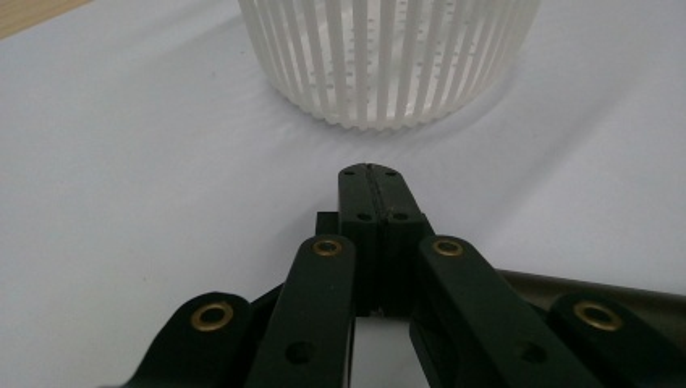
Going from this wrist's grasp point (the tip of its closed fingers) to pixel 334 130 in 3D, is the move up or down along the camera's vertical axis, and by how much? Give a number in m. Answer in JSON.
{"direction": "up", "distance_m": 0.029}

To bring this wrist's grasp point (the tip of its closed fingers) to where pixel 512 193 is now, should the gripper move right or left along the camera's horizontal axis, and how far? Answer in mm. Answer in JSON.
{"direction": "right", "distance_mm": 53}

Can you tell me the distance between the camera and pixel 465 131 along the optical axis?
14.6cm

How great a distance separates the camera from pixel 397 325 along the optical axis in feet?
0.351

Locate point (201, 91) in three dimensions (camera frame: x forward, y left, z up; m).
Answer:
(0.165, 0.067, 0.049)

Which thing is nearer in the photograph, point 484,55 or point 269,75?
point 484,55

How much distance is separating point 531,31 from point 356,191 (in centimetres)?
14.9

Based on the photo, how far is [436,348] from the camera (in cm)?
7.1

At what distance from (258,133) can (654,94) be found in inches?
6.82

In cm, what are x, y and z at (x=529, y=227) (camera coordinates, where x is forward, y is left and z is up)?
(12.3, -6.6, -1.2)

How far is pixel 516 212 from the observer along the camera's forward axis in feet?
0.414

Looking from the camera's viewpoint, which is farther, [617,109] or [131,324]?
[617,109]

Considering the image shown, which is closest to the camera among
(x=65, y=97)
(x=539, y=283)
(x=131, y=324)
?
(x=539, y=283)

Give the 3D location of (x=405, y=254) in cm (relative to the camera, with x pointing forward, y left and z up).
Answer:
(8.0, -1.4, -1.4)

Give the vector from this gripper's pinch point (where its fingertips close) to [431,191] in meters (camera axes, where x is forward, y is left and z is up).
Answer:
(0.021, -0.023, 0.003)

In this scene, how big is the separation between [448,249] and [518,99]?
0.110 meters

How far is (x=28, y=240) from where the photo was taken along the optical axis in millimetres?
128

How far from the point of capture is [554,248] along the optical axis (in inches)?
4.68

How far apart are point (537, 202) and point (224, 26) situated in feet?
0.585

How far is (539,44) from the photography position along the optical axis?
0.563 ft

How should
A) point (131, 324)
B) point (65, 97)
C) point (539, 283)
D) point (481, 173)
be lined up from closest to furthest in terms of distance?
point (539, 283)
point (131, 324)
point (481, 173)
point (65, 97)

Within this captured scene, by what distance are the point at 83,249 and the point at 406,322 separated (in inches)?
4.57

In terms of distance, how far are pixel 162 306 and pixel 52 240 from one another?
53 mm

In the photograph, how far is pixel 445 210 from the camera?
12.8 cm

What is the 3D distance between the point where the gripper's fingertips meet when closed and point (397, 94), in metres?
0.041

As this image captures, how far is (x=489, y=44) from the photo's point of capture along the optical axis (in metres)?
0.120

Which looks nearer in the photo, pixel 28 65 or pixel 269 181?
pixel 269 181
